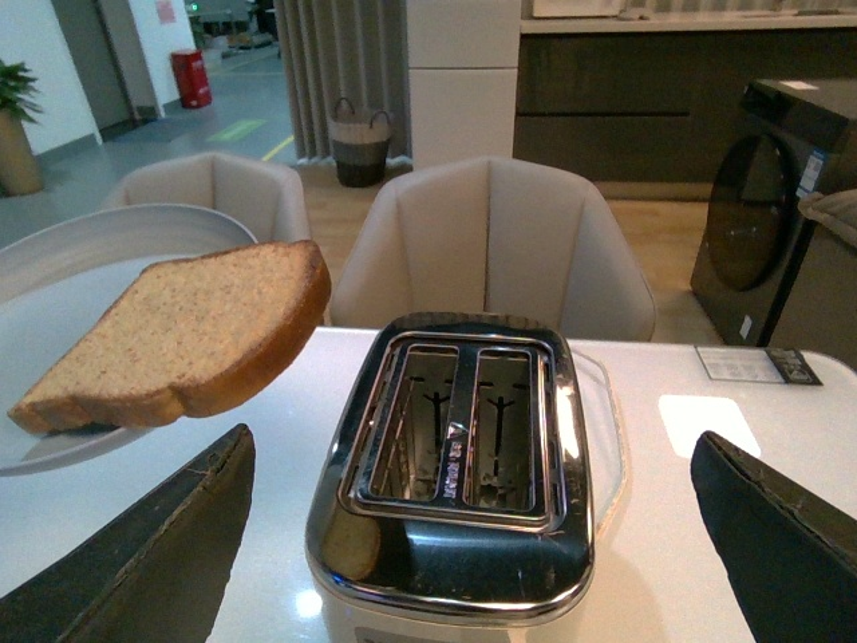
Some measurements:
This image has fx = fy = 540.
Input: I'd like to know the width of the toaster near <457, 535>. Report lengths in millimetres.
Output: 151
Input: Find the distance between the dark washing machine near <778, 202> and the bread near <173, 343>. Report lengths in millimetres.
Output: 1938
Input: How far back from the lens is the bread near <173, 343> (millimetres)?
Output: 238
